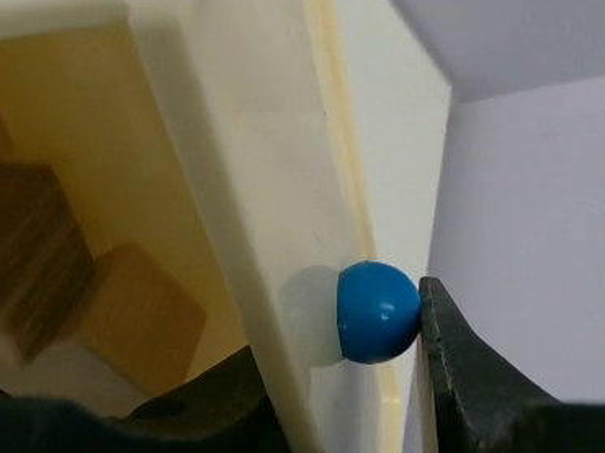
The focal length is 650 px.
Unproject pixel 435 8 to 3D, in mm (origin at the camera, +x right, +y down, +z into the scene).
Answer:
(124, -204, 584)

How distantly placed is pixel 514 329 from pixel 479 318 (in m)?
0.038

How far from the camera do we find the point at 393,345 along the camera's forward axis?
119 millimetres

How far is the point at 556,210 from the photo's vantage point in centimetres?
60.8

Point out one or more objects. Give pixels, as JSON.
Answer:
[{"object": "pale tray", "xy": [234, 67]}]

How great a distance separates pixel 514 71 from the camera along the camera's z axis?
2.088 ft

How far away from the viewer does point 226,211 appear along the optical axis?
67 mm

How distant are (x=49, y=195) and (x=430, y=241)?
49.2 cm

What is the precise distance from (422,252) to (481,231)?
81 millimetres

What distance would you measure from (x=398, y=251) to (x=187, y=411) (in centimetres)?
50.8

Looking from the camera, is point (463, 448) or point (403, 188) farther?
point (403, 188)

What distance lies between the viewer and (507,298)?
602 millimetres

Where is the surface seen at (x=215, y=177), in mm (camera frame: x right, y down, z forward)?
(-8, -5, 65)

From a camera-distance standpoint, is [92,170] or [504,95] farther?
[504,95]

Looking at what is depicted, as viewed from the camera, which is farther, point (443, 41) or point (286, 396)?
point (443, 41)

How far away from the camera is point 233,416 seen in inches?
2.94

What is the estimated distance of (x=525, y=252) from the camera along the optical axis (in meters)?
0.610

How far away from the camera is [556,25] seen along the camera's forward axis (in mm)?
566
